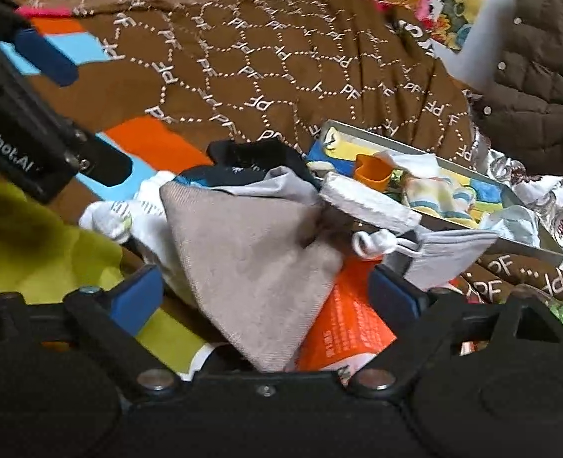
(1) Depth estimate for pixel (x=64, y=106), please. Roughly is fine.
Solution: 30 centimetres
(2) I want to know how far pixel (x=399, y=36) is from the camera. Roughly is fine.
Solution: 74 centimetres
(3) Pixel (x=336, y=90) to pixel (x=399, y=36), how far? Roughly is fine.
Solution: 29 centimetres
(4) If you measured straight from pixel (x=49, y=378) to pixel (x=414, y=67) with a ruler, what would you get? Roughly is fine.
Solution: 79 centimetres
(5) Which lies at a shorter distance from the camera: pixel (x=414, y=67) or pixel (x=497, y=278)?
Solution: pixel (x=497, y=278)
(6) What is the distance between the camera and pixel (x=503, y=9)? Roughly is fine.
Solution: 90 centimetres
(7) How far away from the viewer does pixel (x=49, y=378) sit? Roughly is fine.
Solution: 5 centimetres
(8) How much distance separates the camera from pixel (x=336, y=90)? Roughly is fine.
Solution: 61 centimetres
